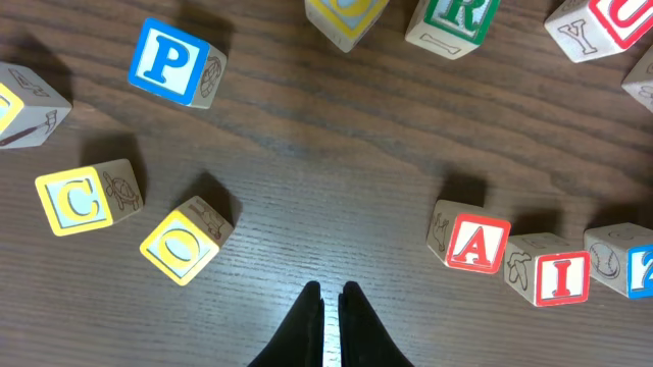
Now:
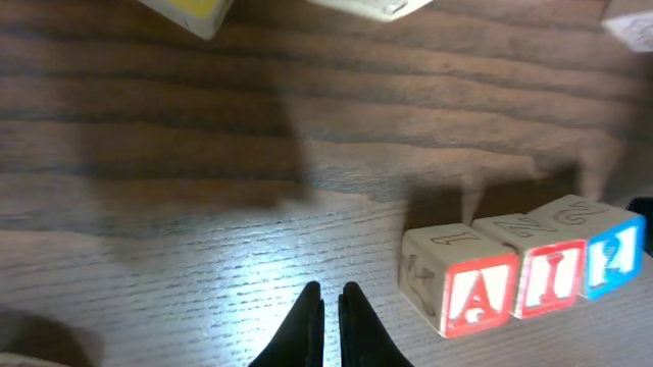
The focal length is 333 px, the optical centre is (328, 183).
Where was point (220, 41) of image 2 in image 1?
[352, 55]
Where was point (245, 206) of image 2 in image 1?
[340, 151]
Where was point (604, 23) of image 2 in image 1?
[623, 87]
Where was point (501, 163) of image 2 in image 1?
[521, 172]
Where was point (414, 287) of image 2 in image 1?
[436, 236]
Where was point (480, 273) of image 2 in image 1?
[480, 227]
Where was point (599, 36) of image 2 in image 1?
[619, 96]
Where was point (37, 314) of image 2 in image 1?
[218, 180]
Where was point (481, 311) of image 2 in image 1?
[477, 257]
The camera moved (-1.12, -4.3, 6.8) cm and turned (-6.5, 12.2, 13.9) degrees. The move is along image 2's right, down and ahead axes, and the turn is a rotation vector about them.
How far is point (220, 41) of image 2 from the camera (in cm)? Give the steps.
Match in image 1: (352, 55)
Lens distortion: small
Without the rotation = (352, 55) rotated by (6.5, -12.2, -13.9) degrees = (242, 14)
Shift in y = 14 - 41 = -27 px
Pixels from centre = 14 - 183 = -169 px
Depth = (focal length * move down - pixels from centre * move ahead) / shift = (333 * (-4.3) - (-169) * 6.8) / (-27) = (-1431.9 - (-1149.2)) / (-27) = -282.7 / (-27) = 10.5 cm
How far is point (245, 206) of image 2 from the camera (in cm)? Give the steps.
Match in image 1: (340, 151)
Lens distortion: small
Without the rotation = (340, 151) rotated by (6.5, -12.2, -13.9) degrees = (256, 118)
Shift in y = 118 - 206 = -88 px
Pixels from centre = 118 - 183 = -65 px
Depth = (focal length * move down - pixels from centre * move ahead) / shift = (333 * (-4.3) - (-65) * 6.8) / (-88) = (-1431.9 - (-442)) / (-88) = -989.9 / (-88) = 11.2 cm
